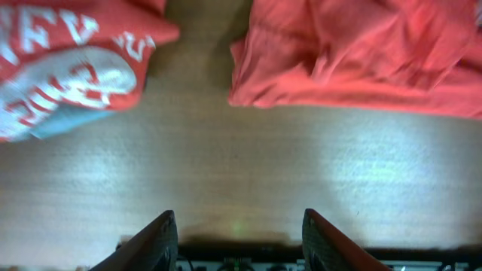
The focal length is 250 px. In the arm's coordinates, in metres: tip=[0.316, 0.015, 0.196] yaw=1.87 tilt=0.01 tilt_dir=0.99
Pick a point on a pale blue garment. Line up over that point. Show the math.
Pale blue garment: pixel (71, 116)
Going straight down, the gripper lands at: (240, 90)
Error right in the image ≈ -0.159 m
Error up in the image ≈ -0.013 m
Image right, in the arm's axes = (cos(yaw), sin(yaw)) = (cos(1.87), sin(1.87)) = (-0.295, 0.956)
Image up, in the arm's axes = (-sin(yaw), cos(yaw)) = (-0.956, -0.295)
Move = error right × image right + error up × image up = -0.159 × (-0.295, 0.956) + (-0.013) × (-0.956, -0.295) = (0.059, -0.148) m
Target = tip + move = (0.316, 0.015) + (0.059, -0.148) = (0.375, -0.133) m
Distance to move = √(0.059² + (-0.148)²) = 0.159 m
Lined up before moving (within 0.02 m)? 0.159 ≥ 0.02, so no
